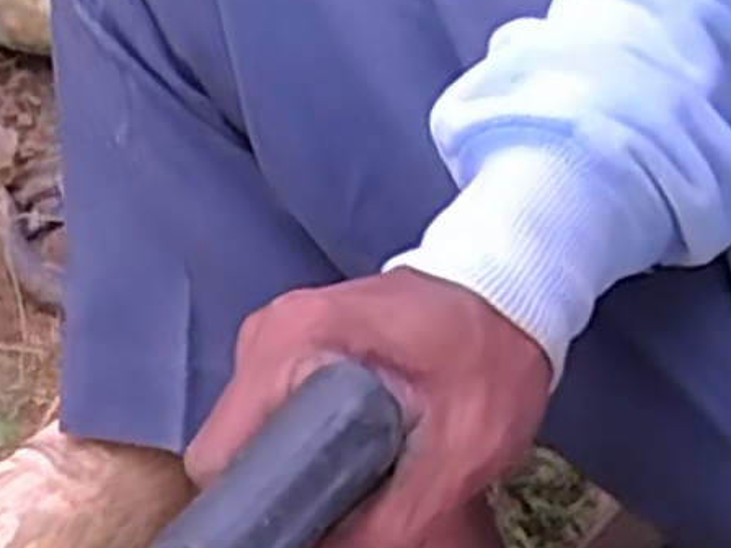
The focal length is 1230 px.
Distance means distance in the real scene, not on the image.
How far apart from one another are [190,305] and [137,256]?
0.104ft

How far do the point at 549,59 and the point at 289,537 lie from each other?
0.580 feet

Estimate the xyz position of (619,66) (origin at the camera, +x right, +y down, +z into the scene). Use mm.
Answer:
(78, -65, 389)

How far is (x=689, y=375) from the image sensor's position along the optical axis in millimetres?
447

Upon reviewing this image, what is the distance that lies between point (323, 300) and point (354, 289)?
0.011m

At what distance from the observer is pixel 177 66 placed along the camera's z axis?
479mm

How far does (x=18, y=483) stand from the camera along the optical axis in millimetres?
570

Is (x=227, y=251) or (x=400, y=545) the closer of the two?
(x=400, y=545)

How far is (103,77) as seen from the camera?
1.639ft

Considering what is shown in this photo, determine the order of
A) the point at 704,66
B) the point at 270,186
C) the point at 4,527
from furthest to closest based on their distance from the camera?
the point at 4,527 → the point at 270,186 → the point at 704,66

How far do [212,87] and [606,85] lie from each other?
0.540ft

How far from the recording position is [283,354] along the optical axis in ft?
1.105

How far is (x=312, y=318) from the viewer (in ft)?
1.111

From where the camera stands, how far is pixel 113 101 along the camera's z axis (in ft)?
1.647

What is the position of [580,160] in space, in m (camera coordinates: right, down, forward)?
(0.064, -0.034, 0.376)

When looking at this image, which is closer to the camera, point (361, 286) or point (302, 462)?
point (302, 462)

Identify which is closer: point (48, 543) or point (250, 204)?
point (250, 204)

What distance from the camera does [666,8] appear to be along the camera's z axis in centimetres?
39.5

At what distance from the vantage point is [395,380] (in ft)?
1.109

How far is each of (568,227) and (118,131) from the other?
0.216m

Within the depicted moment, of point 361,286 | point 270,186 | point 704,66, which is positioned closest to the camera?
point 361,286

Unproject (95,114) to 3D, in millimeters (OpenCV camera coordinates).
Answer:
(-115, -68, 513)

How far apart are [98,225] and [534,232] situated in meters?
0.235
